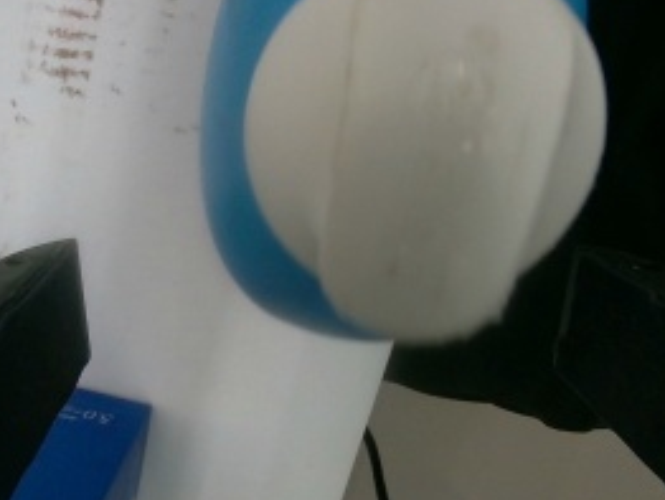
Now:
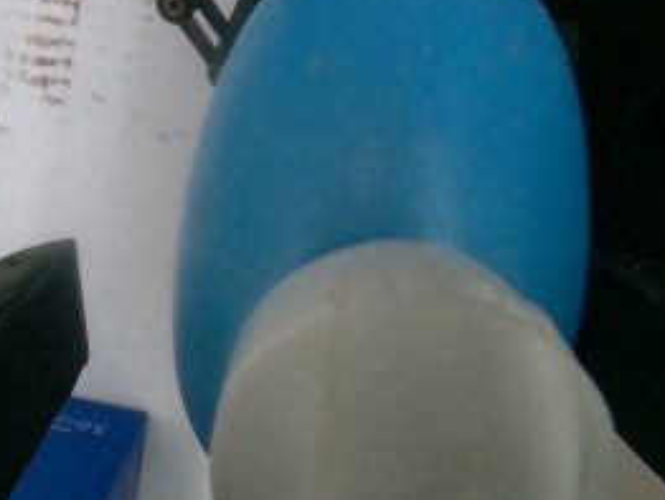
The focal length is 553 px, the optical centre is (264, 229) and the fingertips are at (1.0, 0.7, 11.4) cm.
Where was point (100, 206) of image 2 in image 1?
[113, 199]
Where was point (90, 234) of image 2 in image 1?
[102, 226]
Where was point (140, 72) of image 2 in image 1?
[159, 67]
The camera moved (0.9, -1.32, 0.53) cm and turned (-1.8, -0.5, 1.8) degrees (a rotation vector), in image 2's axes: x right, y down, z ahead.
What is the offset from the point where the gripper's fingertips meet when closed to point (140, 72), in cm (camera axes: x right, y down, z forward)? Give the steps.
In image 1: (159, 67)
Lens distortion: small
With the camera's turn undone = (159, 67) rotated by (1.8, 0.5, -1.8) degrees = (158, 52)
Parallax in y = 52 - 72 = -20 px
Pixels from centre = 52 - 229 = -177 px
Depth = (focal length * move down - pixels from centre * move ahead) / parallax = (553 * (-1.32) - (-177) * 0.53) / (-20) = (-729.96 - (-93.81)) / (-20) = -636.15 / (-20) = 31.8 cm
Right of the camera = (x - centre x) * depth / focal length = (140 - 264) * 31.8 / 553 = -7.1 cm
Down from the camera = (y - centre y) * depth / focal length = (72 - 229) * 31.8 / 553 = -9.0 cm
From the fingertips = (right, down, depth) - fingertips = (-7.1, -9.0, 31.8) - (1.0, 0.7, 11.4) = (-8.1, -9.7, 20.4) cm
Between the fingers? no
